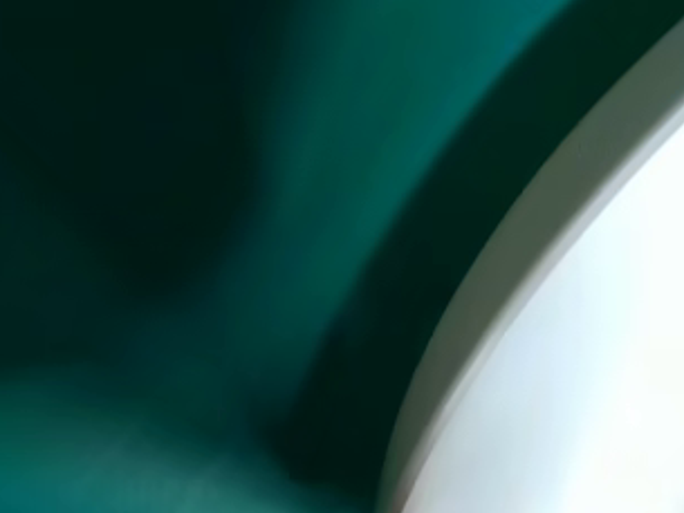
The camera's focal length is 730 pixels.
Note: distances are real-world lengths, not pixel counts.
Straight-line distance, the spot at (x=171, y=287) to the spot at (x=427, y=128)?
About 3.4 centimeters apart.
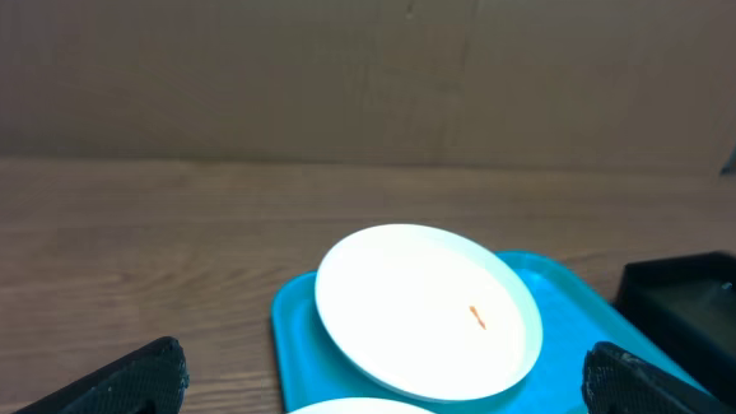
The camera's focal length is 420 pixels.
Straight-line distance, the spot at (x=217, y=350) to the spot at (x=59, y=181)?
About 33.5 centimeters apart.
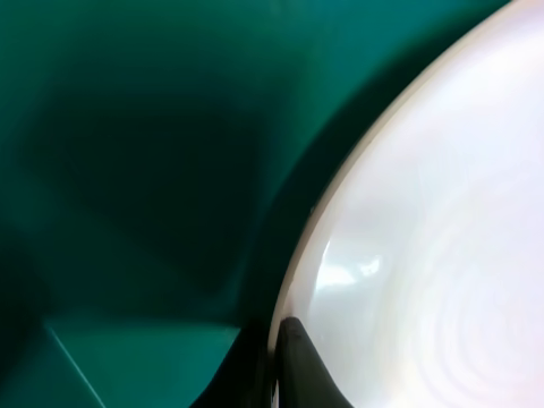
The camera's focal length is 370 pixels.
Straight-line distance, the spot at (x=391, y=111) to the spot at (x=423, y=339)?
About 6.6 centimeters apart.
